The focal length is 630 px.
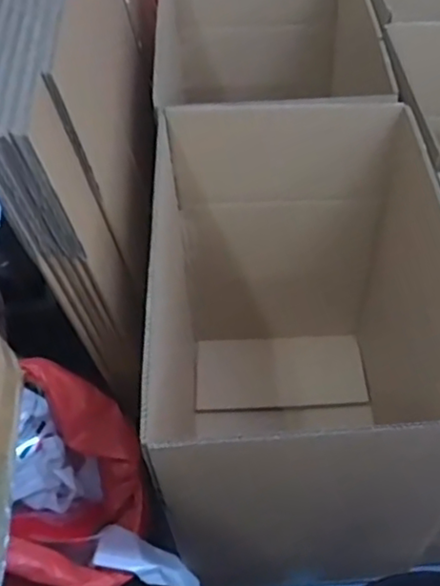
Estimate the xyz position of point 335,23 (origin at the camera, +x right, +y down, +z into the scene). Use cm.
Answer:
(25.4, -58.6, 139.1)

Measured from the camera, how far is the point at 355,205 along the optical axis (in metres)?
1.113

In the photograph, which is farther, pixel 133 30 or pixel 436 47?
pixel 436 47

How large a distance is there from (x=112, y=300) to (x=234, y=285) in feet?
1.396

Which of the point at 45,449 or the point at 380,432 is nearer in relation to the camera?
the point at 380,432

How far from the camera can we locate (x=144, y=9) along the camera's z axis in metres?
1.294

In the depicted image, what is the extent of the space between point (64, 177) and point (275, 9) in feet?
3.014

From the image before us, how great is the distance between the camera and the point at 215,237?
1.150 m

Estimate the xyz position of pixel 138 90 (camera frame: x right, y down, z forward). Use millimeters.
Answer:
(-140, -352, 1134)

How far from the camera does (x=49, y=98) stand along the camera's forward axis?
69.6 centimetres

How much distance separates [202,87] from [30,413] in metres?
0.921

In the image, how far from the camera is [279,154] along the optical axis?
3.379ft

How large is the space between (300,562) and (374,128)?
672 mm

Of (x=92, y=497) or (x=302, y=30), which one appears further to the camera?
(x=302, y=30)

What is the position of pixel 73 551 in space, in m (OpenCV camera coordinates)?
(-0.204, 0.362, 0.875)

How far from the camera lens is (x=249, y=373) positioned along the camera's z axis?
1292 mm

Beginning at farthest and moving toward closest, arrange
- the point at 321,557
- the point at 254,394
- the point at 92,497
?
the point at 254,394
the point at 92,497
the point at 321,557

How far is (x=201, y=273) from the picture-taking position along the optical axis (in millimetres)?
1205

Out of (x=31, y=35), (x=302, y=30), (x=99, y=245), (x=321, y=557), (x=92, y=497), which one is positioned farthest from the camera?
(x=302, y=30)

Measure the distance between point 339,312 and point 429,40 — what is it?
620 mm

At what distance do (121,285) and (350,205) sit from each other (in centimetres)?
45.0

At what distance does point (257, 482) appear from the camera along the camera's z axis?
2.323 feet

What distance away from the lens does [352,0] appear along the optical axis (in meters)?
1.315
